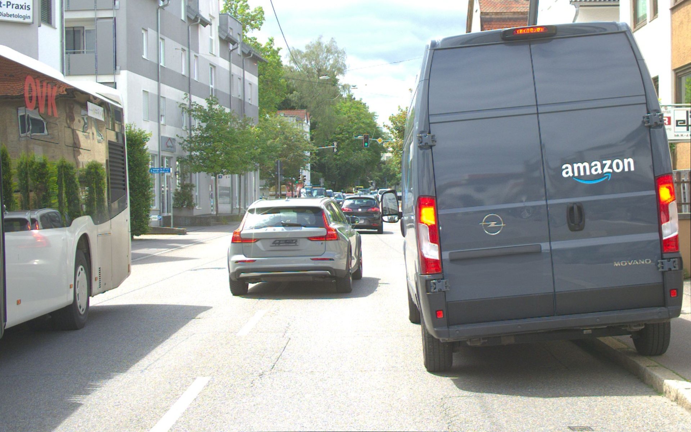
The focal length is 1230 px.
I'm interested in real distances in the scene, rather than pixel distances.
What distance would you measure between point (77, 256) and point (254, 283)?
5.36m

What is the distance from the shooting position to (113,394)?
9383 mm

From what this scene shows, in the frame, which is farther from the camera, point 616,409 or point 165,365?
point 165,365

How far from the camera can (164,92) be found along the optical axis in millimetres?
59261

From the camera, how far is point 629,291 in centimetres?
941

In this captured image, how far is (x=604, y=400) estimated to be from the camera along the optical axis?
8.91m

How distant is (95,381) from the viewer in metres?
10.1

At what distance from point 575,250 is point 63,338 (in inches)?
254

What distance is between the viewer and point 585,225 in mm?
9351

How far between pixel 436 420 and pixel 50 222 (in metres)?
5.54

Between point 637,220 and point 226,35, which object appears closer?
point 637,220

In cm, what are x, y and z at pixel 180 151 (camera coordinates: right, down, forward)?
(-818, -301, 6194)

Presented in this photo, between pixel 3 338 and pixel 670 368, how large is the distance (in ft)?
18.5

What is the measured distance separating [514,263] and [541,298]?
13.1 inches

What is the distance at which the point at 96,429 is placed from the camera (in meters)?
7.96

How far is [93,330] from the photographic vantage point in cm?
1430

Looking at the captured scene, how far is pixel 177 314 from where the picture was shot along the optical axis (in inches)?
627

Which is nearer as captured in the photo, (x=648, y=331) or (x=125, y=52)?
(x=648, y=331)

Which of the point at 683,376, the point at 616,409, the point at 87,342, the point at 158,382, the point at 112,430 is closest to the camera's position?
the point at 112,430

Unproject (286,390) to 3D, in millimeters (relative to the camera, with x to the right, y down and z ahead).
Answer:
(-440, 1368, 9505)

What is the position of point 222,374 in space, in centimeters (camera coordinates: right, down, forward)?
(-101, 135, 1032)

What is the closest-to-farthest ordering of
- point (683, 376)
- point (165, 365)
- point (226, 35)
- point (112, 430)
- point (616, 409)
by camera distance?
point (112, 430) < point (616, 409) < point (683, 376) < point (165, 365) < point (226, 35)

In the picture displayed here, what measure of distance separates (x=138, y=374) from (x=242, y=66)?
67586 millimetres
